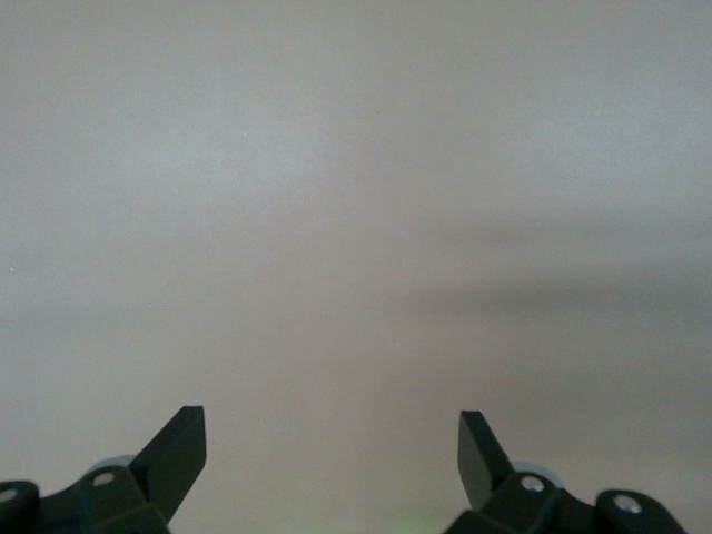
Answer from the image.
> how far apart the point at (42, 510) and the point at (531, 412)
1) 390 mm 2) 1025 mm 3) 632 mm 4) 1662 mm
3
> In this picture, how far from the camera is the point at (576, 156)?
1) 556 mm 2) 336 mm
1
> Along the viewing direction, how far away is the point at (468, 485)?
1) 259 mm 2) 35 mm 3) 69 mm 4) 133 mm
4
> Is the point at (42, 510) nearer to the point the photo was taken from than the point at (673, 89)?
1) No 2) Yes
2
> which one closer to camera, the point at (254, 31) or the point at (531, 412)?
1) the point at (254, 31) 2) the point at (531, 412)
1
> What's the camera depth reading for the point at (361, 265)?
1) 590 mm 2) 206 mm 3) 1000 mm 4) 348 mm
1
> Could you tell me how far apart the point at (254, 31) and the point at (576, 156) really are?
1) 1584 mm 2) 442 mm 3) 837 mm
2
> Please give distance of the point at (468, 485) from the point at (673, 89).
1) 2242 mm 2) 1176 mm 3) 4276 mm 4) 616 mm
4
